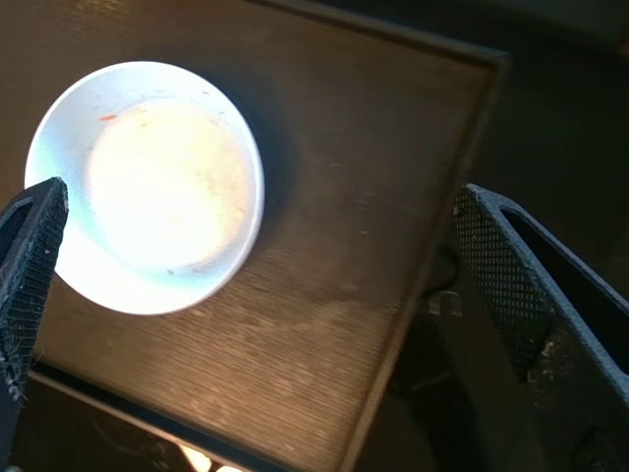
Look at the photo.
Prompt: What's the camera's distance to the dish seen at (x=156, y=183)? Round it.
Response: 0.30 meters.

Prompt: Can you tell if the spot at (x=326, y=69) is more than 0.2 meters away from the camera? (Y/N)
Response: Y.

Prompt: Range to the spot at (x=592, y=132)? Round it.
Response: 0.29 meters.

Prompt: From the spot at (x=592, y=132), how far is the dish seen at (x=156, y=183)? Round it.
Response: 0.22 meters.

